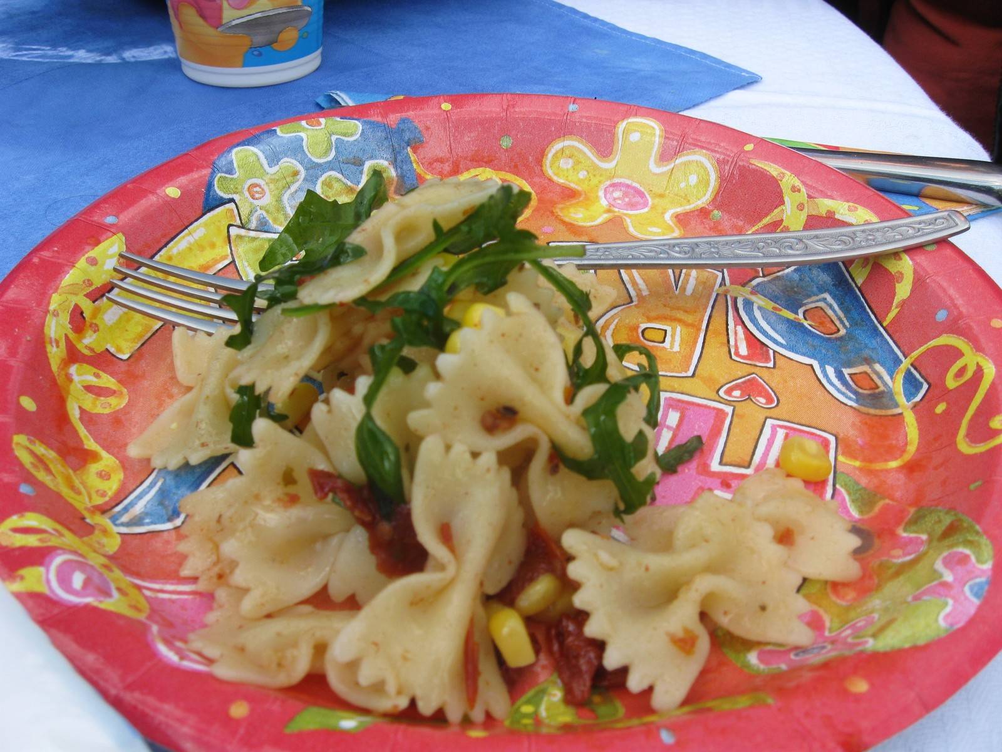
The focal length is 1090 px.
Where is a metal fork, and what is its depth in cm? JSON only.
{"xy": [593, 258], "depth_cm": 24.7}
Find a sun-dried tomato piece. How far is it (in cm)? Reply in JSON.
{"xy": [380, 531], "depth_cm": 18.7}
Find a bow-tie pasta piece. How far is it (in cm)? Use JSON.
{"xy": [435, 599], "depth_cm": 18.2}
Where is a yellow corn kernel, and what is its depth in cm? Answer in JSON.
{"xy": [510, 635], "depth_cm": 17.6}
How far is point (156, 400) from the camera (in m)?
0.226
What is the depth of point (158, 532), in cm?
19.9
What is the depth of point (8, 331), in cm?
21.1
